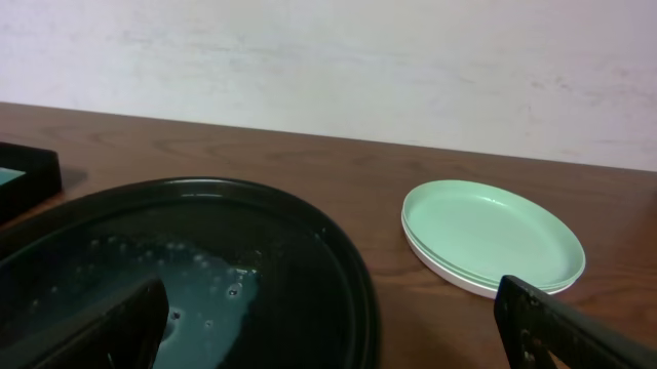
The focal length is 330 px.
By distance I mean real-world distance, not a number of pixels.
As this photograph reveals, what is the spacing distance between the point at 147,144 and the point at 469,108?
54.8 cm

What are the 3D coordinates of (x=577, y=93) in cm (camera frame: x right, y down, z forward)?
(42.1, -15.0, 55.1)

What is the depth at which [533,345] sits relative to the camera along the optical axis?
8.1cm

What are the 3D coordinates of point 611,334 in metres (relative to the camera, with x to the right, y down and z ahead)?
(0.054, 0.029, 0.062)

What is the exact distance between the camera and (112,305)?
74 mm

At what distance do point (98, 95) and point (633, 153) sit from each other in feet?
3.245

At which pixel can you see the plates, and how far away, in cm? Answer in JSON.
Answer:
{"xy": [493, 235], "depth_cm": 38.6}

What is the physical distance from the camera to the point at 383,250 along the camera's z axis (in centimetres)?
36.6

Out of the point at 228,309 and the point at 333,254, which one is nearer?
the point at 228,309

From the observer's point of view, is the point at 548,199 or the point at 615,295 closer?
the point at 615,295

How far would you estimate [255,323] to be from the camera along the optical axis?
269 mm

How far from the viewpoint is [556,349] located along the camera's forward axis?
71mm

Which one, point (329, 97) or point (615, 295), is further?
point (329, 97)

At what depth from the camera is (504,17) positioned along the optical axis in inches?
19.90

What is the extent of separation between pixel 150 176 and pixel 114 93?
0.272 metres

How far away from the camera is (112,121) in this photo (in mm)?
611

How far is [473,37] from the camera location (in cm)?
52.2

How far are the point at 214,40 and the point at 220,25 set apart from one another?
0.028 meters
